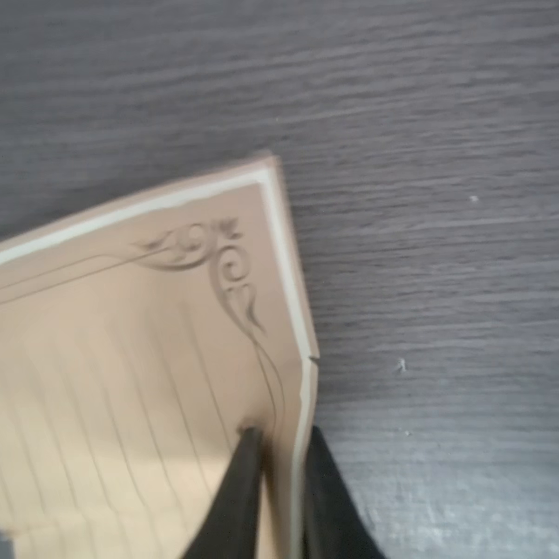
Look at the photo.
The left/right displacement of the paper at (x=126, y=332) relative to the tool tip is two inches left.
The TCP, moving up or down in the tool frame to center on the paper at (x=126, y=332), needs to go one inch up.
